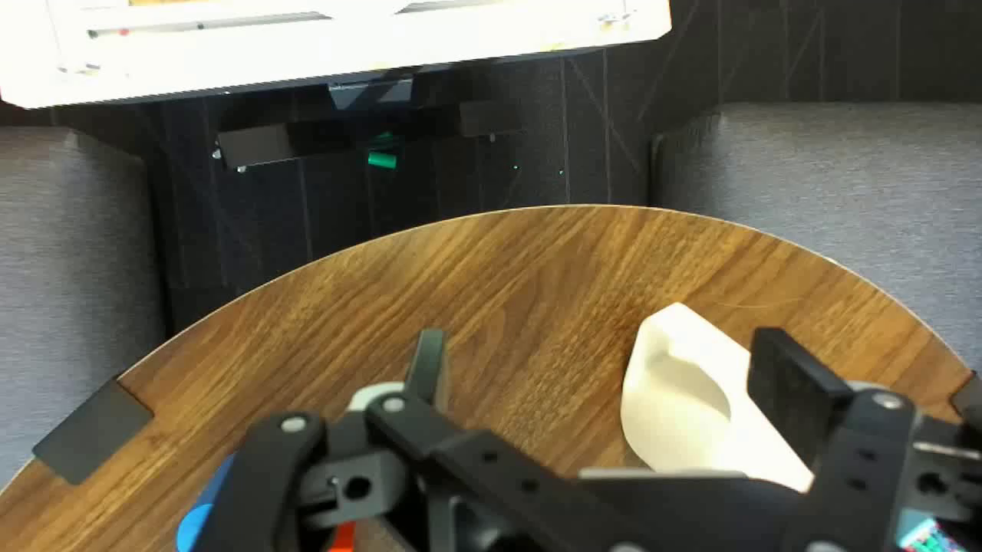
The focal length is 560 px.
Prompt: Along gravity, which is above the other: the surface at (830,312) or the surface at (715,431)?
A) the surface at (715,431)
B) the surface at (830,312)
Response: A)

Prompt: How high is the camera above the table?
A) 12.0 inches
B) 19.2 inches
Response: A)

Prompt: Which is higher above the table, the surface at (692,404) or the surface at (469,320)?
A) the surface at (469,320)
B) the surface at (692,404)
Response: B)

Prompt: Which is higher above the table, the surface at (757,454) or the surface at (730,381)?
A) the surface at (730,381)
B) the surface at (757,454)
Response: B)

